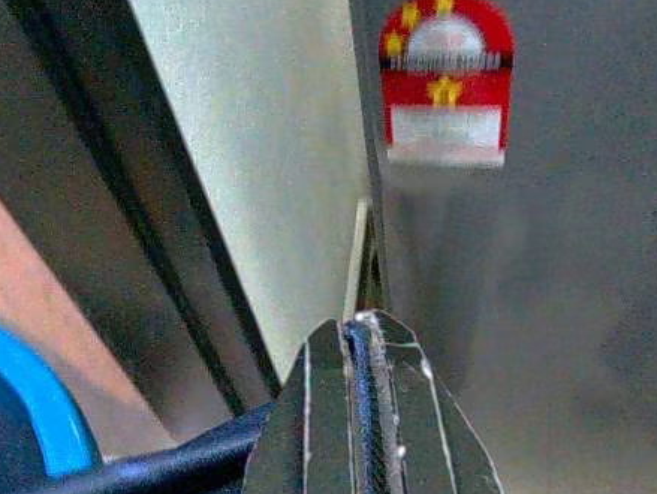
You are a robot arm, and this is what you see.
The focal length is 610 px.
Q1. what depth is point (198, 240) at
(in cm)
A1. 47.3 centimeters.

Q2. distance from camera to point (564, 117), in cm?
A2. 36.9 centimeters.

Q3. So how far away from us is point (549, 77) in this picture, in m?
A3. 0.356 meters.

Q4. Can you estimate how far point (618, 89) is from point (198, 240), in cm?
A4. 30.4 centimeters.

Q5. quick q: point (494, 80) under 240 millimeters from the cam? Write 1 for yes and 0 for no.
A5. 0

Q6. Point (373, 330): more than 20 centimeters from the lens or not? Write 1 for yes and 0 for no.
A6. 0

